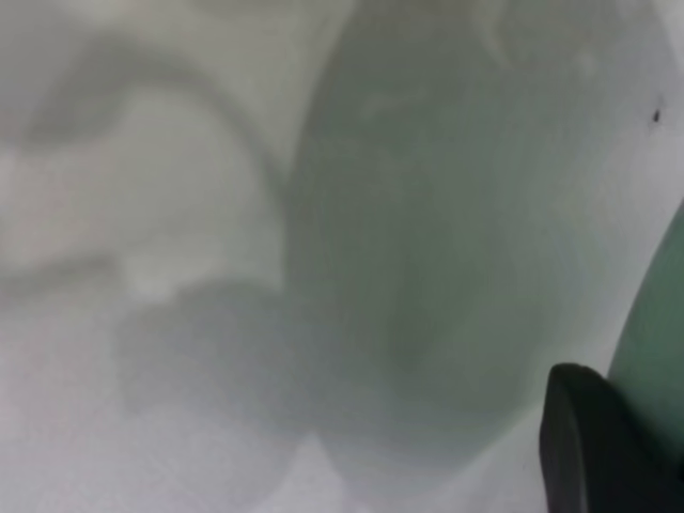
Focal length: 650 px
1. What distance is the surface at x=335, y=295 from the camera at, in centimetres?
I'd say 16.2 centimetres.
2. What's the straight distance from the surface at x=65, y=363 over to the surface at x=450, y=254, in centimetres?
Estimated: 10.5 centimetres.
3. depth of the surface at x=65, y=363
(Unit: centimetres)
Depth: 12.4 centimetres.
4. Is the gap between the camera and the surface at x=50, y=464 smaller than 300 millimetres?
Yes
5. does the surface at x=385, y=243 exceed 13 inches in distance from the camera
No
